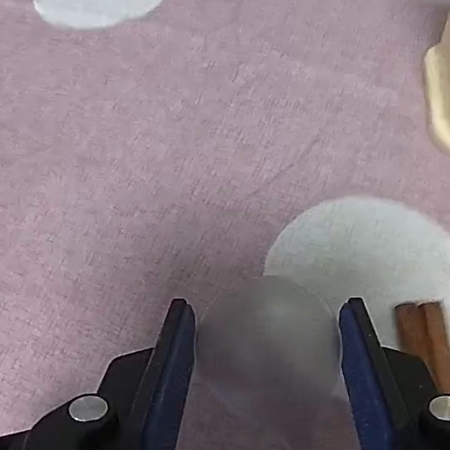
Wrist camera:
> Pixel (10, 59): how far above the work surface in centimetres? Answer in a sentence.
Its height is 0.0 cm.
